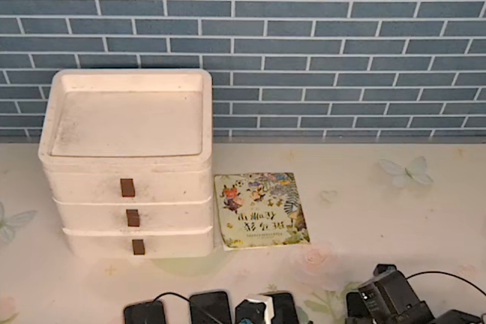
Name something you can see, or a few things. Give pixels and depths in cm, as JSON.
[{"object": "colourful children's picture book", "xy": [259, 209], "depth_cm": 111.2}, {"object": "white three-drawer storage box", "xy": [126, 156], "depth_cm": 86.4}]
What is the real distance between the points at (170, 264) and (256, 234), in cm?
17.5
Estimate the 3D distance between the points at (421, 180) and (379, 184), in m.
0.09
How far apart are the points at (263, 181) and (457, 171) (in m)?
0.43
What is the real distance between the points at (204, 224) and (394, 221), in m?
0.40
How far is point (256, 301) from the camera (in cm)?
65.9
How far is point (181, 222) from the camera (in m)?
0.96
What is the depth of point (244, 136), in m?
1.27
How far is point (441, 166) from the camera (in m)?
1.20
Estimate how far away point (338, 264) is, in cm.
103.1
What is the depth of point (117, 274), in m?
1.01
